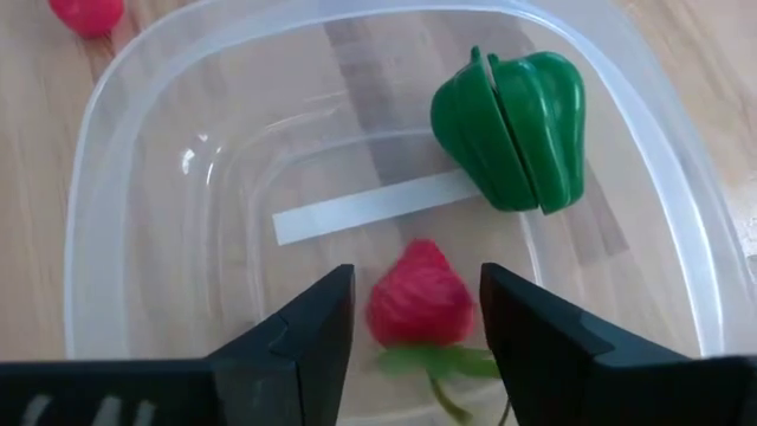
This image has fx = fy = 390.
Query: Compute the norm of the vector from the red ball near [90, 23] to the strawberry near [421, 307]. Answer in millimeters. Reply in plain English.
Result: Roughly 165 mm.
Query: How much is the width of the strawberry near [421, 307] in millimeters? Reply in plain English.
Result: Probably around 30 mm.
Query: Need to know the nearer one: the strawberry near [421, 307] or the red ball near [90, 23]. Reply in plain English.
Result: The strawberry is closer to the camera.
